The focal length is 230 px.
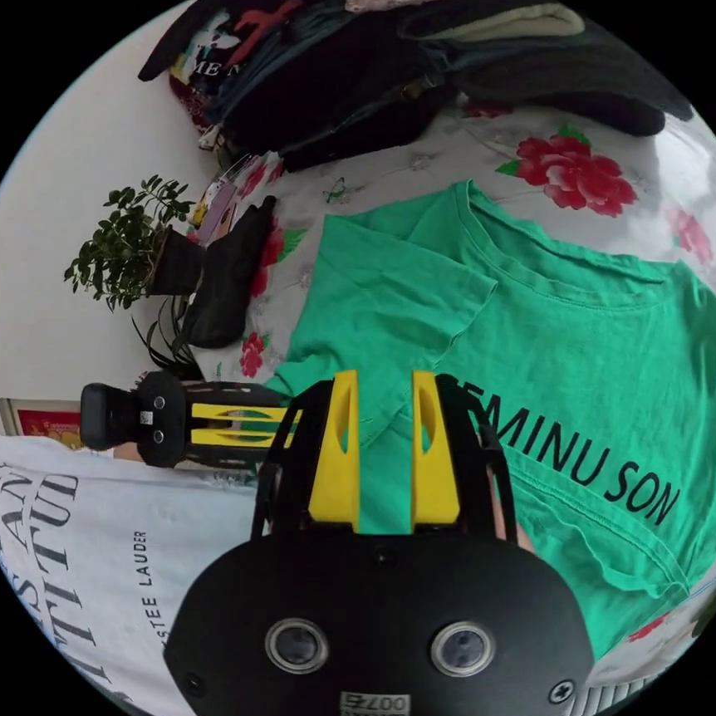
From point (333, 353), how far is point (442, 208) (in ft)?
0.66

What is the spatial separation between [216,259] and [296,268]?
298mm

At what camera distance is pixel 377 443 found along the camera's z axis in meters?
0.23

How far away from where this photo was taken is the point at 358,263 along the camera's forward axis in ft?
0.85

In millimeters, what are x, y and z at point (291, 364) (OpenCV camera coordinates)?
(-81, 7, 278)

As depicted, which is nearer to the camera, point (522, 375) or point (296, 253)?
point (522, 375)

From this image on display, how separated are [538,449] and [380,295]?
0.21m

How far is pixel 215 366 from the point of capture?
18.96 inches

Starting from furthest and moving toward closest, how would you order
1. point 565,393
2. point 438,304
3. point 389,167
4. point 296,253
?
point 296,253
point 389,167
point 438,304
point 565,393

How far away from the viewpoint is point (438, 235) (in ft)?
0.70

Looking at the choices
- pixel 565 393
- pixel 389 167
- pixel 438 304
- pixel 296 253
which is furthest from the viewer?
pixel 296 253

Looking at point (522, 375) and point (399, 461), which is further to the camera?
point (399, 461)

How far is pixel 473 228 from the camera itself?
7.61 inches

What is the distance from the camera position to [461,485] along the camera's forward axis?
0.06 m

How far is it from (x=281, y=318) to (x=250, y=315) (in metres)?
0.10

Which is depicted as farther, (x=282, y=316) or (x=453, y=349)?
(x=282, y=316)

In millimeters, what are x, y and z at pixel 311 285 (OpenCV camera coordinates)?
(-63, -98, 305)

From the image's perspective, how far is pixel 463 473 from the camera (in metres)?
0.06

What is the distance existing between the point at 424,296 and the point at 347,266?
0.10m

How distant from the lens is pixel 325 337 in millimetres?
275

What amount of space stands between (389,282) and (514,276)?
4.87 inches

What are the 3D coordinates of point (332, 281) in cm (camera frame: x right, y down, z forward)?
(-3.2, -9.5, 28.1)

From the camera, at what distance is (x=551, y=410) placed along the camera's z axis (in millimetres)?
146
